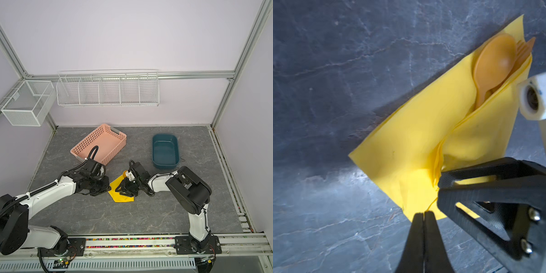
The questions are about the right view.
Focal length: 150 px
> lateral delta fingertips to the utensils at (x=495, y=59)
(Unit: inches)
2.8 in to the right.
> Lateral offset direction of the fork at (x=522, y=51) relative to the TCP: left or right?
Right.
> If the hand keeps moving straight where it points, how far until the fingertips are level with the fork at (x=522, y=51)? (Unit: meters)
About 0.108 m.
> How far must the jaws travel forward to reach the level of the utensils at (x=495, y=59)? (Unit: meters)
About 0.091 m.
